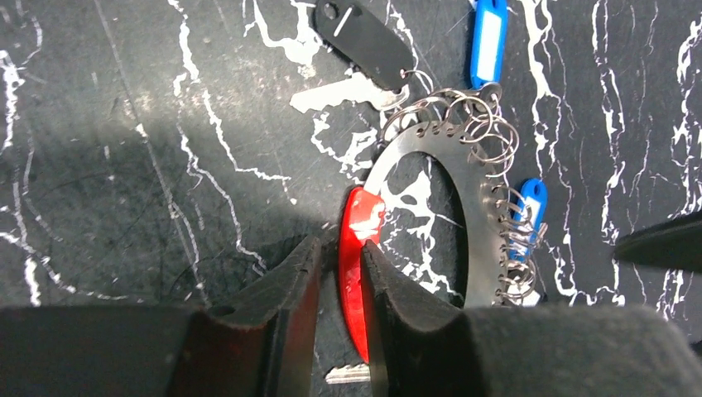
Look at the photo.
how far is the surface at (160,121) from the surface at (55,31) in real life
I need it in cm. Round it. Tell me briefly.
Approximately 4 centimeters.
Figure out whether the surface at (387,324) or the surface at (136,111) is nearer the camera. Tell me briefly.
Looks like the surface at (387,324).
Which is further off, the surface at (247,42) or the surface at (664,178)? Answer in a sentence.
The surface at (664,178) is more distant.
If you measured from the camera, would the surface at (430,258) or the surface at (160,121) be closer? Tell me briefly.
the surface at (160,121)
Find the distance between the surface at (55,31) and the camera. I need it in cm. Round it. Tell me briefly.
Maybe 11 centimeters.
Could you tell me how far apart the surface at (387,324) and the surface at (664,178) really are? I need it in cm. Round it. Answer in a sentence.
They're about 30 centimeters apart.
